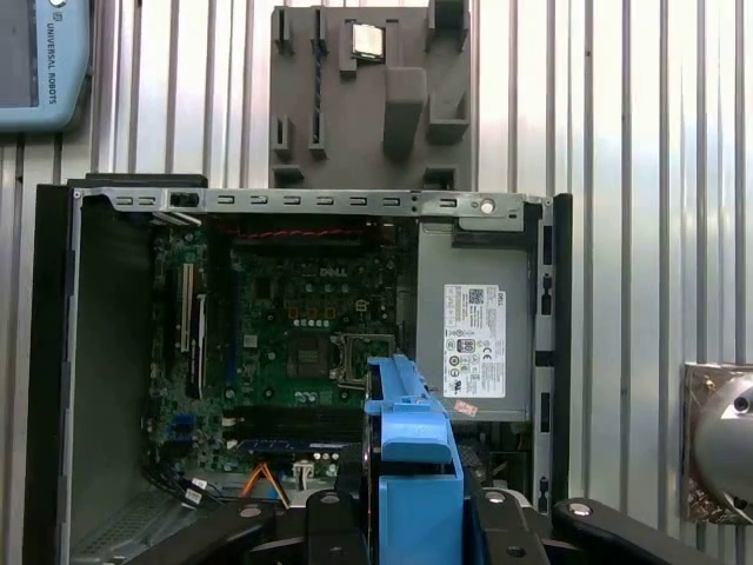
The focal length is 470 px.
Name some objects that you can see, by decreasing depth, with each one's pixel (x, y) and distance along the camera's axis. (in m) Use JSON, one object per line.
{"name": "silver cpu chip", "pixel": [368, 40], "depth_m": 0.473}
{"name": "green motherboard", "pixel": [250, 323], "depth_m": 0.463}
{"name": "metal cylindrical device", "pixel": [724, 430], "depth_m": 0.440}

